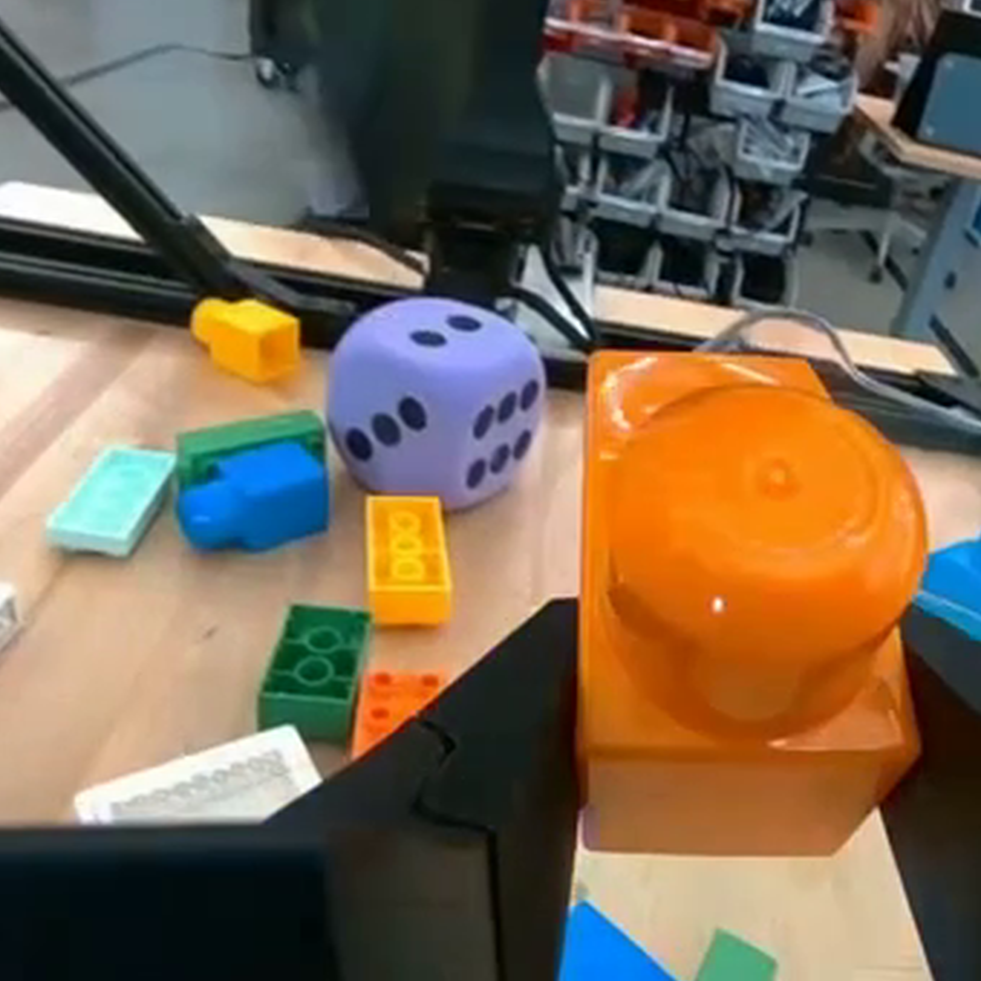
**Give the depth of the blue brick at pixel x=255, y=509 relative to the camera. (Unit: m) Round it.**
Looking through the camera, the blue brick at pixel x=255, y=509 is about 0.39 meters away.

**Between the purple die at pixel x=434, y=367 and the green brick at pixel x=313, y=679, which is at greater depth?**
In terms of distance to the camera, between the purple die at pixel x=434, y=367 and the green brick at pixel x=313, y=679 the larger belongs to the purple die.

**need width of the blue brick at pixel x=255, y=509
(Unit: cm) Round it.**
The blue brick at pixel x=255, y=509 is roughly 4 centimeters across.

